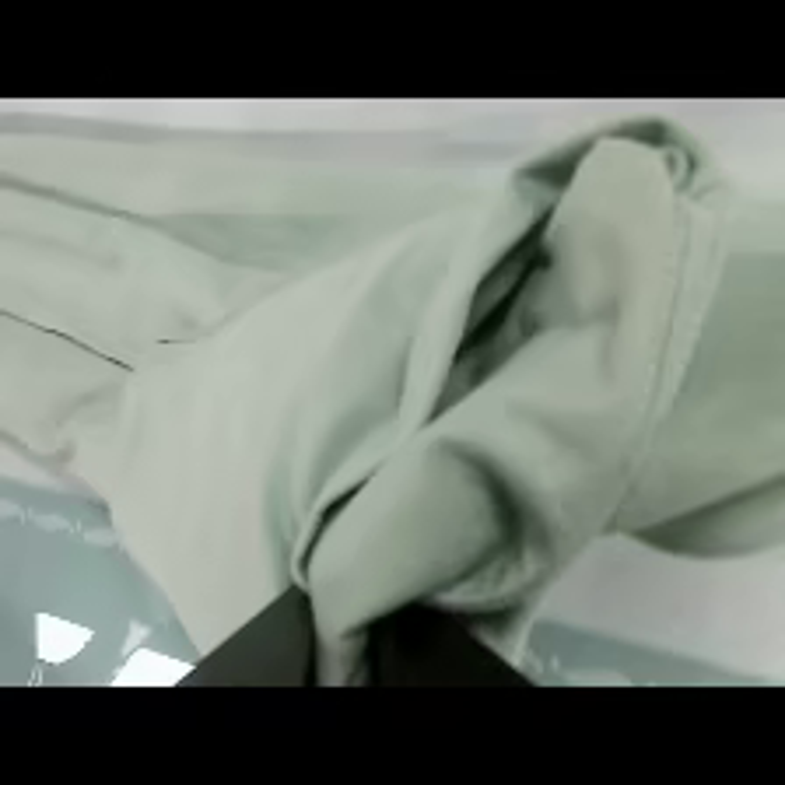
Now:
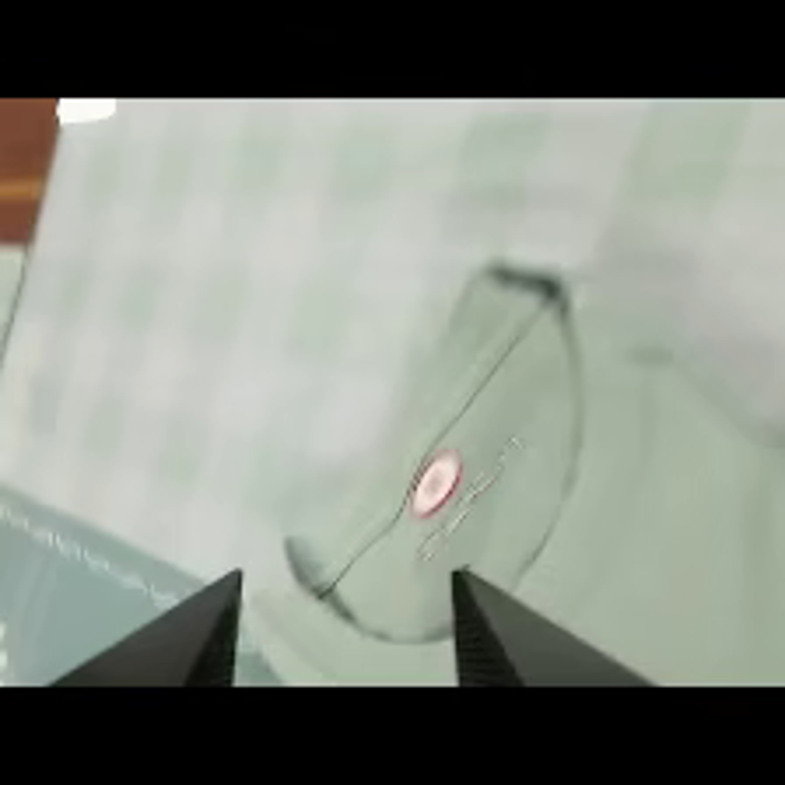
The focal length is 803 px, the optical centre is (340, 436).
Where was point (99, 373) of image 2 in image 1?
out of view
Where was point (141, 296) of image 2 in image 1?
out of view
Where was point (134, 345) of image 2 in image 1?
out of view
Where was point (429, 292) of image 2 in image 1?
out of view
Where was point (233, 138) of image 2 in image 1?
out of view
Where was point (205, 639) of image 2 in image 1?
on the gripper
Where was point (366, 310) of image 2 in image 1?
out of view
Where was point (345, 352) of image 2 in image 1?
out of view
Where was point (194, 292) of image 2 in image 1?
out of view
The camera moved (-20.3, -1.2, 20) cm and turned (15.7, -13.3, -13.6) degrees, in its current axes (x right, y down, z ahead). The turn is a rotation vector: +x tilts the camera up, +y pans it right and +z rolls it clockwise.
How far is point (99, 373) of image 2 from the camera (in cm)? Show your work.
Match in image 1: out of view, so can't triangulate
Estimated depth ≈ 57.4 cm
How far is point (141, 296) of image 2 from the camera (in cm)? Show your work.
Match in image 1: out of view, so can't triangulate
Estimated depth ≈ 55.6 cm
